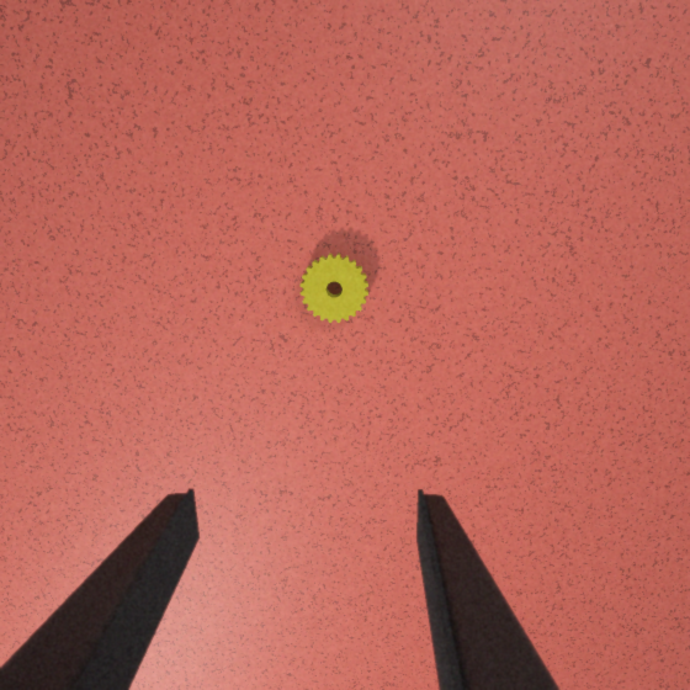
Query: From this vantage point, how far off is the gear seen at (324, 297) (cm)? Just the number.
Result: 30.4
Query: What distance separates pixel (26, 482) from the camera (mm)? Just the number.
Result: 356
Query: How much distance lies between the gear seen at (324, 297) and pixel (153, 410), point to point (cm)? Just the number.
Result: 14.3
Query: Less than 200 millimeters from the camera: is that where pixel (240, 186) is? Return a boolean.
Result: false
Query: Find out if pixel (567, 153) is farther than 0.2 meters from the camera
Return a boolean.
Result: true
